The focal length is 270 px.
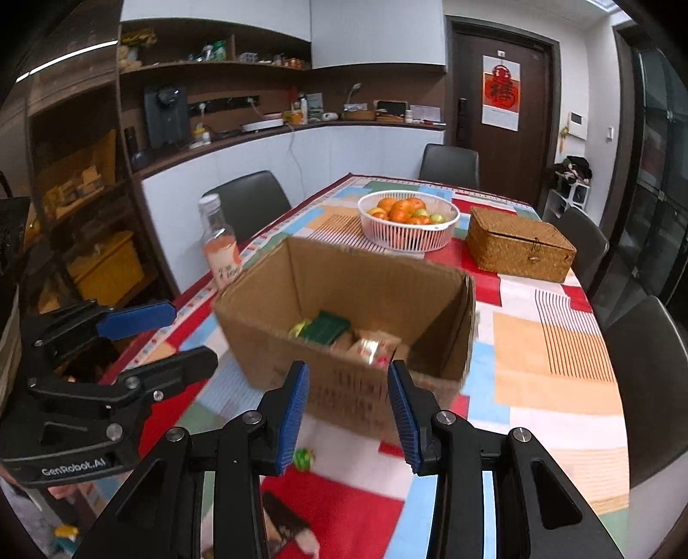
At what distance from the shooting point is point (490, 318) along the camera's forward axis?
1.355 feet

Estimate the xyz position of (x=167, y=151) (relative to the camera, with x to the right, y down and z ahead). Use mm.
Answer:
(-940, -755, 993)

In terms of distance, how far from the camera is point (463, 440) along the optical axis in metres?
0.066

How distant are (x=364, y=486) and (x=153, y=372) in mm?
238

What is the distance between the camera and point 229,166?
1068 millimetres

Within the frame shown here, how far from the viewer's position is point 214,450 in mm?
66

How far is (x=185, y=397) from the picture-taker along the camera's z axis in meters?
0.306

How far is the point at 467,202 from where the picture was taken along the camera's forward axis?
2.893ft

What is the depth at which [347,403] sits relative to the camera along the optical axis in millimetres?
226

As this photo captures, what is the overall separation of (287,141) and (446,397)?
166.7 cm

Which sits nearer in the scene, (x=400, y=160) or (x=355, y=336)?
(x=355, y=336)

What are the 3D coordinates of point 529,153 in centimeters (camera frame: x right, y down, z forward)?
(159.2, -125.0, 167.2)

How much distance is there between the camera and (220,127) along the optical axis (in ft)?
4.320

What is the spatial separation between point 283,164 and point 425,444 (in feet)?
5.468

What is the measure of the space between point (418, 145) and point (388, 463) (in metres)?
1.975

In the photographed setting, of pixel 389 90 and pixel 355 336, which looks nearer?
pixel 355 336

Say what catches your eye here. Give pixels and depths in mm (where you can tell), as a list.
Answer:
- open cardboard box (344, 387): 207 mm
- wicker box (518, 249): 469 mm
- white fruit basket (409, 219)
- table (555, 370): 313 mm
